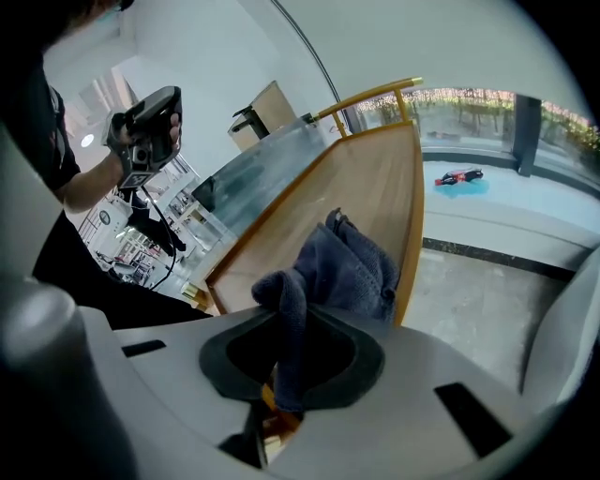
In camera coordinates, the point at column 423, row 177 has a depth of 5.8 in.
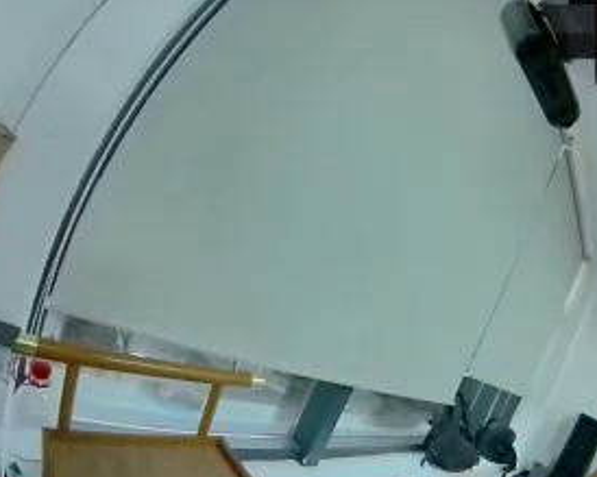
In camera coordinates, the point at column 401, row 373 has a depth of 46.4 in.
